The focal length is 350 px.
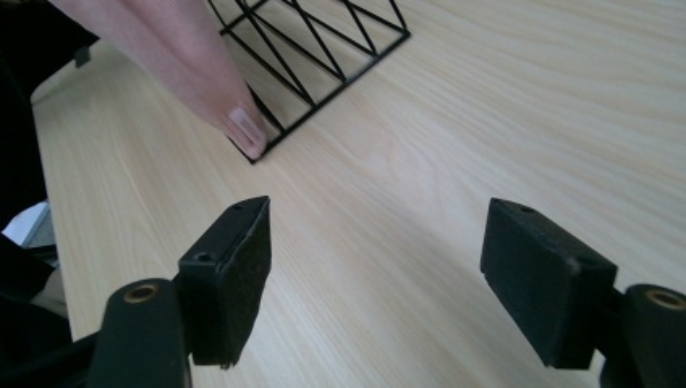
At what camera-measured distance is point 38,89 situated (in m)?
0.469

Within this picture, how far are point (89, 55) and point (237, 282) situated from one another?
544 millimetres

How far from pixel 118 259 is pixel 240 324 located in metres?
0.240

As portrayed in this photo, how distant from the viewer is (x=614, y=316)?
0.064 metres

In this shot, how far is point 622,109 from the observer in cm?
19.3

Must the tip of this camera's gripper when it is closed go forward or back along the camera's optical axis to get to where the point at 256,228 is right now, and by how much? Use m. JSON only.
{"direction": "back", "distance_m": 0.026}

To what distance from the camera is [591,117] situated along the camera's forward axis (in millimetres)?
196

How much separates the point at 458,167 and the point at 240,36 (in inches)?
10.81

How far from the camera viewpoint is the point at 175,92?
0.207 m

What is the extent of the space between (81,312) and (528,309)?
0.292m

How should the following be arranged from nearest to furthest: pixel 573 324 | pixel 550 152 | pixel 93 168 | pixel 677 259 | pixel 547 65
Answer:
pixel 573 324, pixel 677 259, pixel 550 152, pixel 547 65, pixel 93 168

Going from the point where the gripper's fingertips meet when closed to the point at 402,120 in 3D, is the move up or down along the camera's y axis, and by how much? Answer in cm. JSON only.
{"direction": "up", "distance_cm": 5.6}

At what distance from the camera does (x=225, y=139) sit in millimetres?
289

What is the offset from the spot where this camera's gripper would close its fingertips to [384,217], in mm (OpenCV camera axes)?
(16, 7, 96)

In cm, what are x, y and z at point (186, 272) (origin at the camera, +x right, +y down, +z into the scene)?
(-3.0, 1.5, 6.7)

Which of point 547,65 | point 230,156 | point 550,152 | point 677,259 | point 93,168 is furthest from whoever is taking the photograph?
point 93,168

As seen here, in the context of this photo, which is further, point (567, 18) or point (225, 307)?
point (567, 18)

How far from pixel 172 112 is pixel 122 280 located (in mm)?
163

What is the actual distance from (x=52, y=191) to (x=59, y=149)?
0.062 m

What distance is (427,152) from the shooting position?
0.220 meters

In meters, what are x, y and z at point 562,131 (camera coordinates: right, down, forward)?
(0.124, -0.035, 0.197)

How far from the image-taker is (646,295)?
6.3cm

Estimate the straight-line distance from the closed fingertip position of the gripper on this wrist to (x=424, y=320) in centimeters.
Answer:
9.0

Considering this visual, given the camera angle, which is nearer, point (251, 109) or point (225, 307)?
point (225, 307)

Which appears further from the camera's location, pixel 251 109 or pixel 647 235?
pixel 251 109

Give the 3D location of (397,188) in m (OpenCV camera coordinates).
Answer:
(0.033, -0.003, 0.215)

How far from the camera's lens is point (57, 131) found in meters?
0.393
